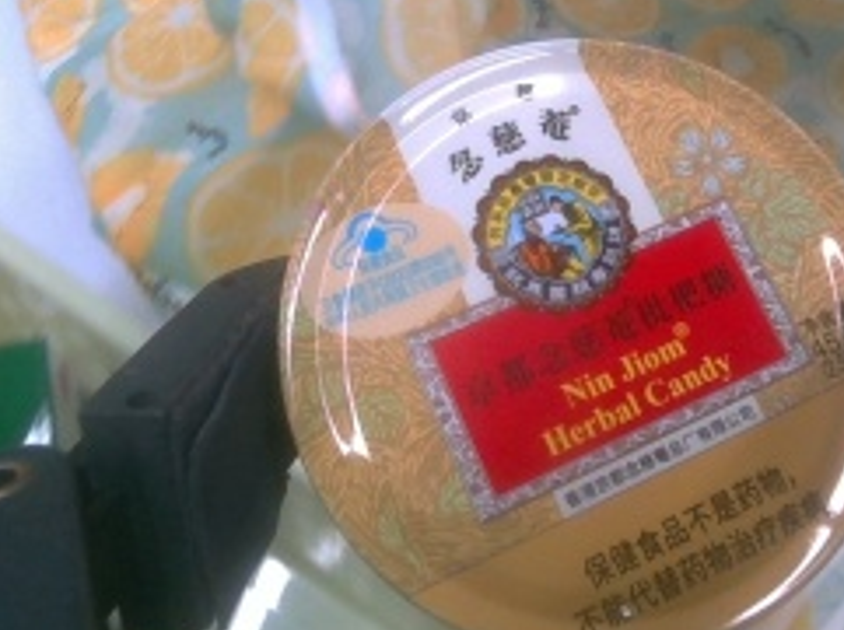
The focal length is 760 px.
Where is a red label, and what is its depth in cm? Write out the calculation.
Position in the image: (562, 379)
Opposite edges: (463, 424), (757, 292)
Size in the image = sqrt((757 - 463)^2 + (424 - 292)^2) = 322 px
True size ≈ 3.1 cm
Distance = focal length * true size / size in the image = 760 * 3.1 / 322 = 7.3 cm
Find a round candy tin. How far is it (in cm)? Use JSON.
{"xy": [590, 309], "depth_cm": 7.4}
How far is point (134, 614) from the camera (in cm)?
6.4
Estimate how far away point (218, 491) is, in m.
0.067
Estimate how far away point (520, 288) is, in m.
0.074
